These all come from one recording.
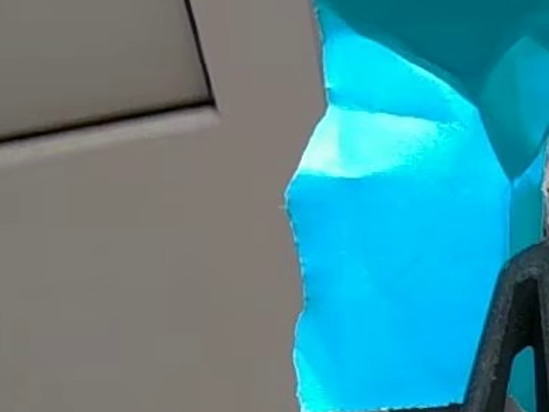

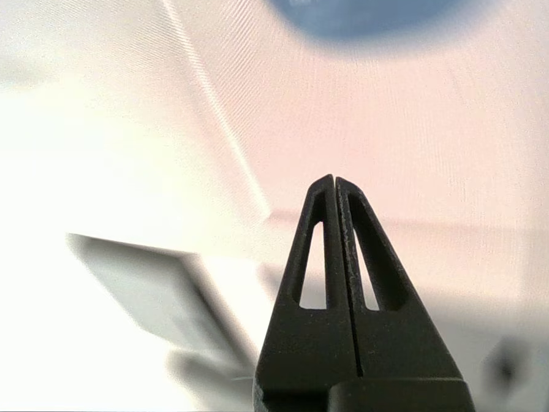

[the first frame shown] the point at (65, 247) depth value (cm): 50.2
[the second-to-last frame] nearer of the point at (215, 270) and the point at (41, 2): point at (41, 2)
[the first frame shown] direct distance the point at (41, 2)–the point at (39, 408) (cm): 24.2
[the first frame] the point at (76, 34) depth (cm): 45.1
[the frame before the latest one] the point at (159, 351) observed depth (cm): 55.1
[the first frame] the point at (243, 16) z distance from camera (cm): 44.0
